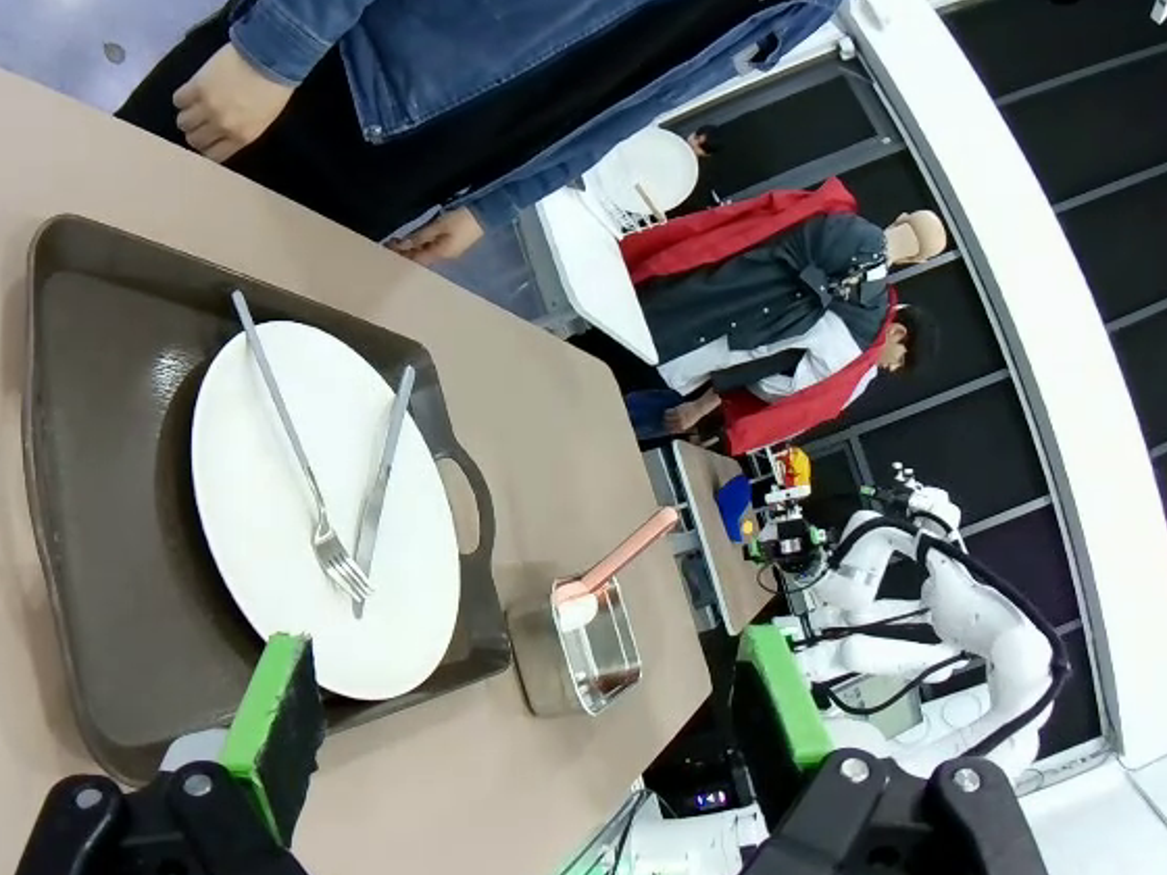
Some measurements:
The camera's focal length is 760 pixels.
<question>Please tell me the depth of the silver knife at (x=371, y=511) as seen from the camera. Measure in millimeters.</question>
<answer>~519 mm</answer>
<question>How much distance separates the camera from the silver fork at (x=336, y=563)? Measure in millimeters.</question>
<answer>~469 mm</answer>
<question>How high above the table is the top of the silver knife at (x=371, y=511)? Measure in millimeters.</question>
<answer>~35 mm</answer>
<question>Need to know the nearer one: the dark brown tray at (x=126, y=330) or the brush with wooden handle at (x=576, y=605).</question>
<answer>the dark brown tray</answer>
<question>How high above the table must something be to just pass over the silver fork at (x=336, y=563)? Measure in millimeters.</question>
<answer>~19 mm</answer>
